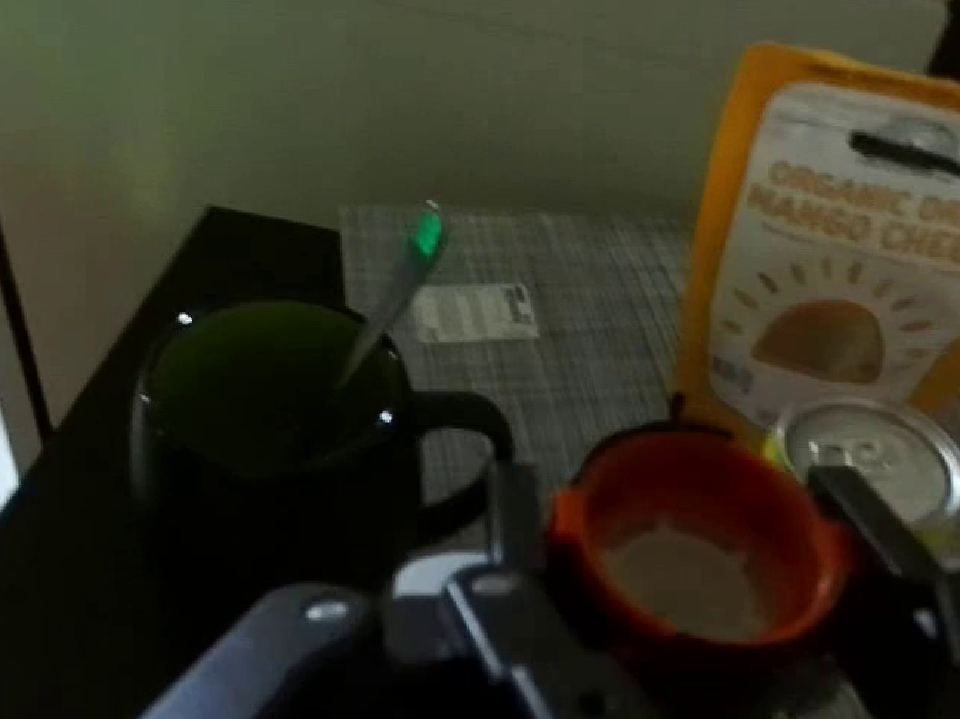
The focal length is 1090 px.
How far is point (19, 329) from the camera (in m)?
0.901
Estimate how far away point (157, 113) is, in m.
0.720
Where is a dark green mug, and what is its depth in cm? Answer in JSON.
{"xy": [258, 496], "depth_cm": 33.9}
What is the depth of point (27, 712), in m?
0.382
